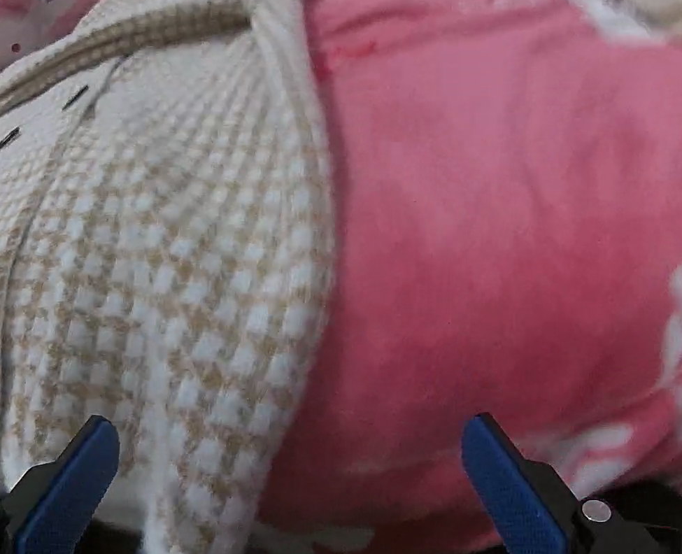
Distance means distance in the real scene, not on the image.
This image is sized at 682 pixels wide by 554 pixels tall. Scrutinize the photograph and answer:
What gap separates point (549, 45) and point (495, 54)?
49 millimetres

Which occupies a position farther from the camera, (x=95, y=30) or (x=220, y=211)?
(x=95, y=30)

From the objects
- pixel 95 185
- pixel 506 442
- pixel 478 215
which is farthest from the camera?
pixel 95 185

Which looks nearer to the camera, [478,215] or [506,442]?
[506,442]

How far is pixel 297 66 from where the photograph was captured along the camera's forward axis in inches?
7.55

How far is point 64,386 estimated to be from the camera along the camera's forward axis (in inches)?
4.97

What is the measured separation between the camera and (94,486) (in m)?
0.081

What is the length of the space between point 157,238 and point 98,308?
35mm

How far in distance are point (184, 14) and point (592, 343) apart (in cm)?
34.0

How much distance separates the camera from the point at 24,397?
0.124m

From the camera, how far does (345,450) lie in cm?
12.7

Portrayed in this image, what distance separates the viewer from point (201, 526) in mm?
108

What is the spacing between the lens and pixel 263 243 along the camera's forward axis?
145 mm

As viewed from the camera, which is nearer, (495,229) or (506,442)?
(506,442)

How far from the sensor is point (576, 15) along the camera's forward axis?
0.267 metres

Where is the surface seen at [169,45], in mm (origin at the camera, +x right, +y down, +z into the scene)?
(-129, -186, 287)

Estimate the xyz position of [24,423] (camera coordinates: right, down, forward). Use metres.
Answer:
(-0.113, 0.052, 0.119)

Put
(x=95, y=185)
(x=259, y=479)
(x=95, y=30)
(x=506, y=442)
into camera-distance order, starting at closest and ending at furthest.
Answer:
(x=506, y=442)
(x=259, y=479)
(x=95, y=185)
(x=95, y=30)

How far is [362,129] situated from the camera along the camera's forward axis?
7.25 inches

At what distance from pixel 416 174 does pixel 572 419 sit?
104mm

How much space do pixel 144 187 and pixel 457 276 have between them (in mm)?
128

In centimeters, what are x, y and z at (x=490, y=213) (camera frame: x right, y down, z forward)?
(5.1, -2.2, 14.1)

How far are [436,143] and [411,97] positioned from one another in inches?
1.66
